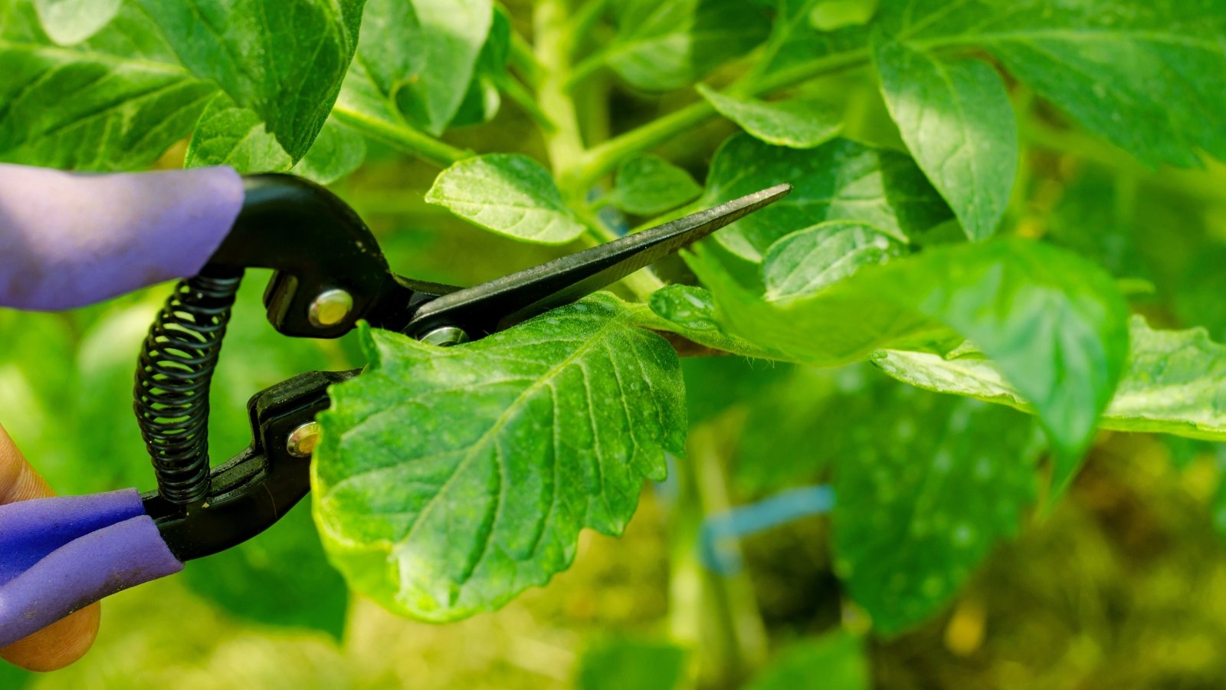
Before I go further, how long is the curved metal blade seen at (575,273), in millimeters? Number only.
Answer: 50
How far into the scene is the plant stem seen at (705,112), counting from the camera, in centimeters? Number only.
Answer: 20.8
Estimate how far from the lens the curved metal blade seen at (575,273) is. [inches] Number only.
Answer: 6.6
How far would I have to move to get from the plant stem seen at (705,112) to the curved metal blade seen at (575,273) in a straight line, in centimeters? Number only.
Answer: 5.2
